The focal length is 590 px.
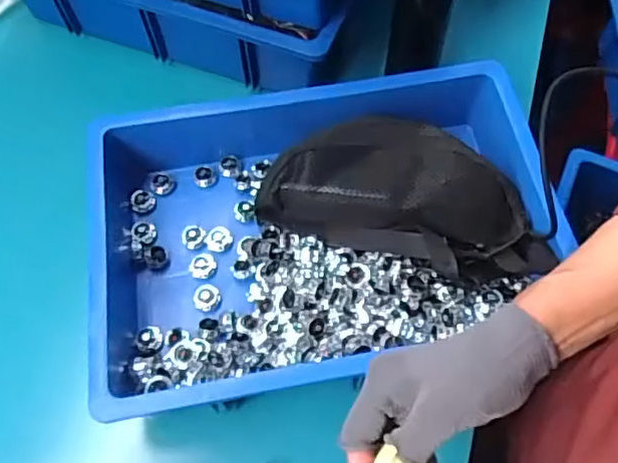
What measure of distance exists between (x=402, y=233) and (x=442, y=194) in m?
0.053

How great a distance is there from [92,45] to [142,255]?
33.6 centimetres

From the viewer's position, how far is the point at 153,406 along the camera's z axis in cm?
48.7

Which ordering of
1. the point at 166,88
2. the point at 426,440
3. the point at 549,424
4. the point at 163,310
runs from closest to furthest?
1. the point at 426,440
2. the point at 549,424
3. the point at 163,310
4. the point at 166,88

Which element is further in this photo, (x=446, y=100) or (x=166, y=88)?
(x=166, y=88)

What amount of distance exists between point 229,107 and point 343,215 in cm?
16.4

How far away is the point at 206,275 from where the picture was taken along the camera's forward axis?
619 millimetres

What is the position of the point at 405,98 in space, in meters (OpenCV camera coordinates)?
(0.103, -0.141, 0.630)

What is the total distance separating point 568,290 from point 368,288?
0.730ft

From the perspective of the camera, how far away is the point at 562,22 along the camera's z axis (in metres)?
1.293

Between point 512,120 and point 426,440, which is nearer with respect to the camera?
point 426,440

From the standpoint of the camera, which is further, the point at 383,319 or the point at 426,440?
the point at 383,319

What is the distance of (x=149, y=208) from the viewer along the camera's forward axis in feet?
2.150

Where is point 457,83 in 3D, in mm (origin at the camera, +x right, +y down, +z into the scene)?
(158, -157, 629)

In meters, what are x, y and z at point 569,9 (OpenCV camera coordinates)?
(0.565, -0.483, 1.288)

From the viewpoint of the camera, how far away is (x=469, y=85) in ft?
2.056

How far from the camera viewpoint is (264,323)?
591 millimetres

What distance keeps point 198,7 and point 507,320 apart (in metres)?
0.469

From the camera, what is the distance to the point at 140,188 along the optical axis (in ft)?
2.183

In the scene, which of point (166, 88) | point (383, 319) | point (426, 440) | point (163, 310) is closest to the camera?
point (426, 440)

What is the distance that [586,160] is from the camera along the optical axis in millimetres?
843

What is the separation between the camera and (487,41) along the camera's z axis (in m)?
0.825

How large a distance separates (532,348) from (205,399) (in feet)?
0.861
